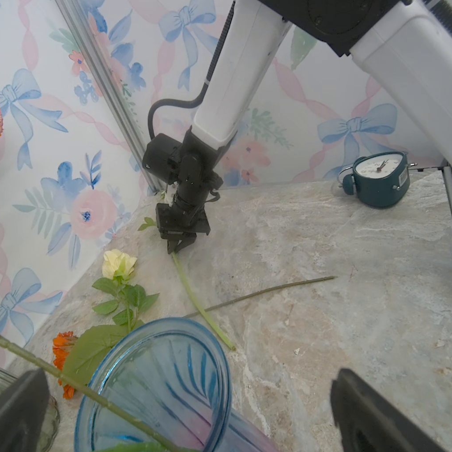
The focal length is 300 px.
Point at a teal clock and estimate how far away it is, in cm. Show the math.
Pixel: (376, 178)
Edge pixels: (371, 156), (380, 207)
Span in pixels = √((380 − 371)² + (207 − 156)²) = 52 px
True span ≈ 9.3 cm
Depth = focal length × true span / span in pixels = 300 × 9.3 / 52 = 53.7 cm
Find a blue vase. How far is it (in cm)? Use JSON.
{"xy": [164, 374], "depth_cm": 21.6}
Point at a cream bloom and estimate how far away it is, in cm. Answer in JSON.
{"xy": [120, 262], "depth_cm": 62.3}
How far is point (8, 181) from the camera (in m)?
0.617
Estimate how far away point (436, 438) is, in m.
0.274
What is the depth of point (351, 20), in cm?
25.4
